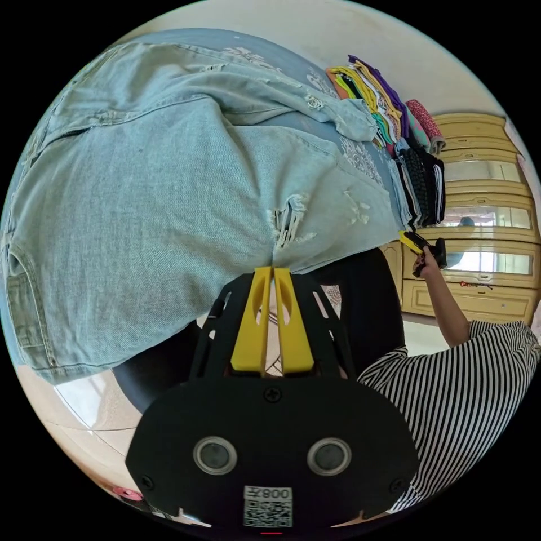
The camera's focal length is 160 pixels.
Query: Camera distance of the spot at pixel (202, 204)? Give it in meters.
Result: about 0.160m
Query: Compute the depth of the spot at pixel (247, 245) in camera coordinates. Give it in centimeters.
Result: about 19.4cm
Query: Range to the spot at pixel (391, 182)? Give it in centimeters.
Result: about 66.5cm
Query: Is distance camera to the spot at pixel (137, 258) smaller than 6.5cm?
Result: no
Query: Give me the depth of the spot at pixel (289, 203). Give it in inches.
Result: about 8.5in
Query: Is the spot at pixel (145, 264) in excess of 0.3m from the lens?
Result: no
